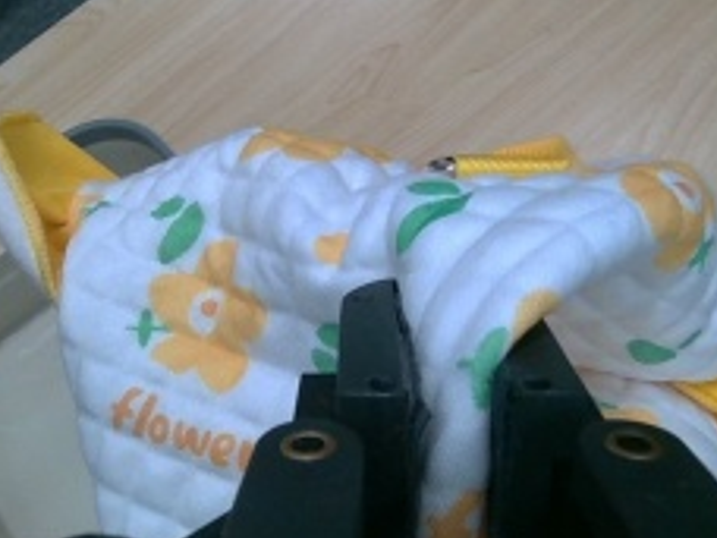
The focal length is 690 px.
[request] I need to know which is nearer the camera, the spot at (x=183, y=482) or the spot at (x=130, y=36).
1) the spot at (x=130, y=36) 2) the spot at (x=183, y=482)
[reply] 2) the spot at (x=183, y=482)
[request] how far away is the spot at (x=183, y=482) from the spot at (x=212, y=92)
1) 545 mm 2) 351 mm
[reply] 2) 351 mm
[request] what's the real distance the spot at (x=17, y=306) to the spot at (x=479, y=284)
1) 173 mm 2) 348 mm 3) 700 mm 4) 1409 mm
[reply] 2) 348 mm
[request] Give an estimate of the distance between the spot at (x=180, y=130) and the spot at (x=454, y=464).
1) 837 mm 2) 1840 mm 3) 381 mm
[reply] 3) 381 mm
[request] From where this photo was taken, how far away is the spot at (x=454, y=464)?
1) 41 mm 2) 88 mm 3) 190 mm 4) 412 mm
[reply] 2) 88 mm
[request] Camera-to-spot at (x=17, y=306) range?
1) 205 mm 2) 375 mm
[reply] 2) 375 mm
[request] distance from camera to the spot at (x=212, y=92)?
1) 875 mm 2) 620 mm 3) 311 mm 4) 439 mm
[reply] 4) 439 mm
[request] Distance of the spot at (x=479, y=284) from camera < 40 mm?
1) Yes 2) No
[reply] 2) No
